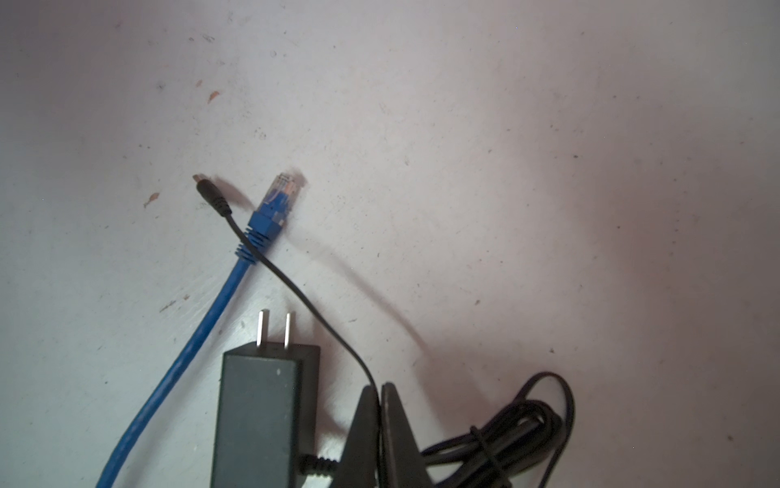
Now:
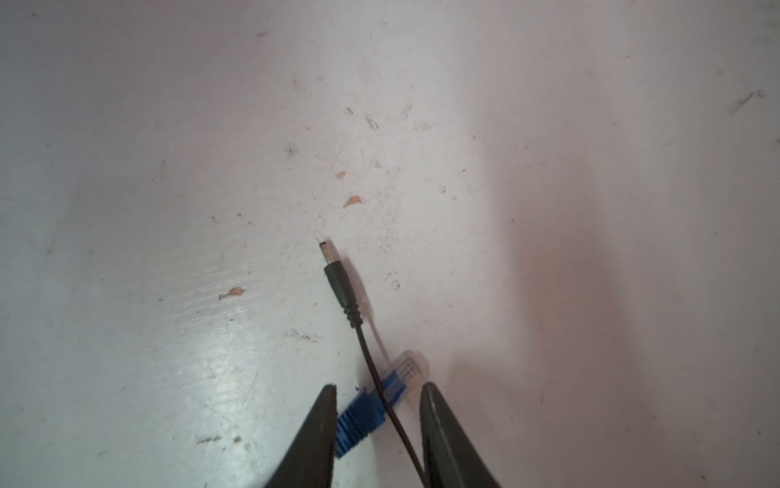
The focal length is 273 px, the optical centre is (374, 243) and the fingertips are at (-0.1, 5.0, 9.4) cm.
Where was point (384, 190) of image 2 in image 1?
[232, 77]
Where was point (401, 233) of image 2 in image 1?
[254, 99]
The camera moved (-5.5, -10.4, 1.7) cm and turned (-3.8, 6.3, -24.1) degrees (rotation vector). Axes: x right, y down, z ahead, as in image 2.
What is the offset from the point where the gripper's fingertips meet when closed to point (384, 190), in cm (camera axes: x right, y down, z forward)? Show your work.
Match in image 1: (232, 77)
Lens distortion: small
Without the rotation = (232, 77) rotated by (3.8, -6.3, 24.1) degrees = (279, -14)
Parallax in y = -14 − 190 = -204 px
Pixels from centre = -14 − 243 = -257 px
Depth = (focal length × move down − pixels from centre × move ahead) / parallax = (273 × (-10.4) − (-257) × 1.7) / (-204) = (-2839.2 − (-436.9)) / (-204) = -2402.3 / (-204) = 11.8 cm
Right of the camera ≈ 0.4 cm
Down from the camera ≈ -2.1 cm
Offset = (right, down, depth) − fingertips = (0.4, -2.1, 11.8) − (-0.1, 5.0, 9.4) = (0.5, -7.1, 2.4) cm
If I closed now, would that point be between the fingertips? no
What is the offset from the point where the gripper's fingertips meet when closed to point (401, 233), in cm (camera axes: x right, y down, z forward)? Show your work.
Match in image 1: (254, 99)
Lens distortion: small
Without the rotation = (254, 99) rotated by (3.8, -6.3, 24.1) degrees = (292, 21)
Parallax in y = 21 − 233 = -212 px
Pixels from centre = 21 − 243 = -222 px
Depth = (focal length × move down − pixels from centre × move ahead) / parallax = (273 × (-10.4) − (-222) × 1.7) / (-212) = (-2839.2 − (-377.4)) / (-212) = -2461.8 / (-212) = 11.6 cm
Right of the camera = (x − centre x) × depth / focal length = (401 − 374) × 11.6 / 273 = 1.1 cm
Down from the camera = (y − centre y) × depth / focal length = (233 − 243) × 11.6 / 273 = -0.4 cm
Offset = (right, down, depth) − fingertips = (1.1, -0.4, 11.6) − (-0.1, 5.0, 9.4) = (1.2, -5.4, 2.2) cm
If I closed now, would that point be between the fingertips? no
